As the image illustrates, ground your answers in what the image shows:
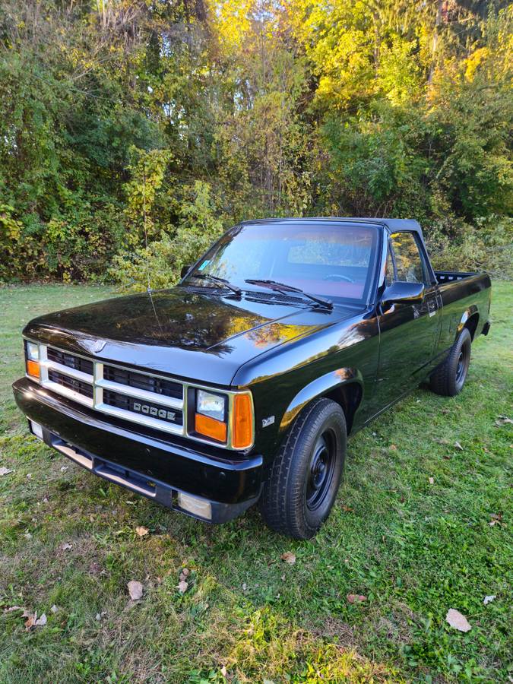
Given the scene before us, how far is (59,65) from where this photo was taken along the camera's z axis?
36.0 feet

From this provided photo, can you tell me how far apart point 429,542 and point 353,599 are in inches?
26.7

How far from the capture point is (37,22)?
33.7 feet

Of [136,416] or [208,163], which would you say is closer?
[136,416]

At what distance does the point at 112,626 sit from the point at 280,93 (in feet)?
43.7

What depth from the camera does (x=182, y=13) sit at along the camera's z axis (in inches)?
560

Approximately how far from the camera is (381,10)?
1777cm

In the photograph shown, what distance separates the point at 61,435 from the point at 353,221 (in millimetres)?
2539

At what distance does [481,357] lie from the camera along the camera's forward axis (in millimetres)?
6094

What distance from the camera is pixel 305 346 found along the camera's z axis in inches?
86.2

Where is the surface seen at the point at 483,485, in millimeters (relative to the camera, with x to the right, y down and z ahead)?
(1674, 1055, 3088)

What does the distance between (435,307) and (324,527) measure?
88.0 inches

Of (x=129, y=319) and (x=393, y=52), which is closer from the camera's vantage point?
(x=129, y=319)

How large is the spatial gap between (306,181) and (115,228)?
6.25 meters

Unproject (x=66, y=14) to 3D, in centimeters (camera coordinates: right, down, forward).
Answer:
(-506, -872, 1117)

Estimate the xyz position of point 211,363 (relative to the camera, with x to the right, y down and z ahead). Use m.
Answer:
(-0.20, 0.10, 1.86)

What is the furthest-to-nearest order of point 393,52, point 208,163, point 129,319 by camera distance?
point 393,52 → point 208,163 → point 129,319

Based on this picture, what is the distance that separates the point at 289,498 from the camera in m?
2.20

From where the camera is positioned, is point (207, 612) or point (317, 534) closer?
point (207, 612)

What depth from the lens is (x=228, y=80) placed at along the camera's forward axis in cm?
1352

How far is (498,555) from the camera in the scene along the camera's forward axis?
2414 mm

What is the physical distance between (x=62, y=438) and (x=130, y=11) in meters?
14.6

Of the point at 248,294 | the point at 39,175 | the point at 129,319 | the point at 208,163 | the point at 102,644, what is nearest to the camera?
the point at 102,644
